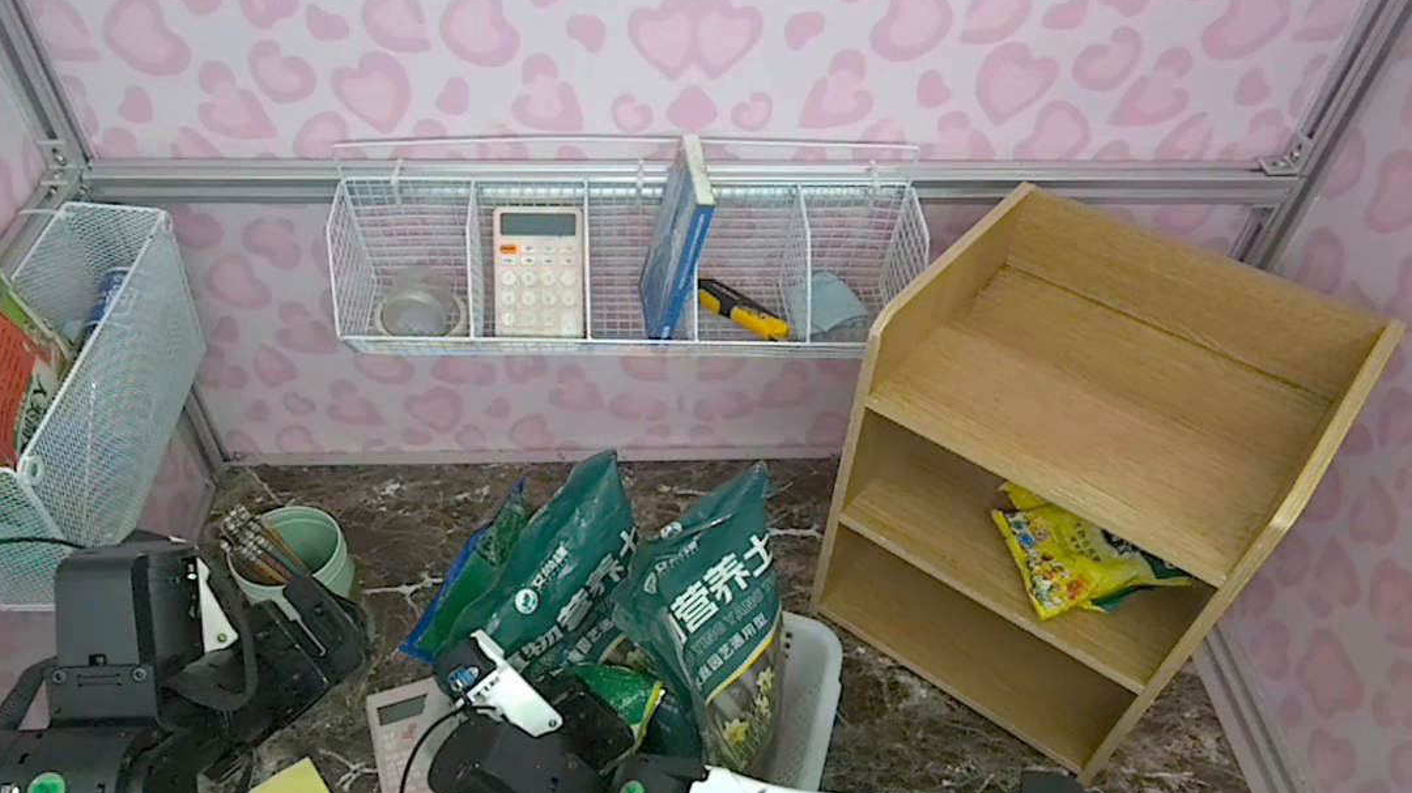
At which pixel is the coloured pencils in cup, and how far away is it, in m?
(264, 551), 0.933 m
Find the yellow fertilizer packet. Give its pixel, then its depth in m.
(1067, 563), 0.864 m
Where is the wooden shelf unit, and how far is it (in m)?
(1076, 440), 0.795 m
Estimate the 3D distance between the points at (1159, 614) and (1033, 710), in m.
0.172
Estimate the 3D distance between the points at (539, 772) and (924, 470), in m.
0.566
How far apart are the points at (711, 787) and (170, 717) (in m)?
0.291
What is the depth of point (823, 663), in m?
0.930
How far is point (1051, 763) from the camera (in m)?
0.958
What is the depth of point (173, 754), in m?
0.444
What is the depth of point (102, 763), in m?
0.409
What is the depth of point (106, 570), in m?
0.453
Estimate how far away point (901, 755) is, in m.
0.972
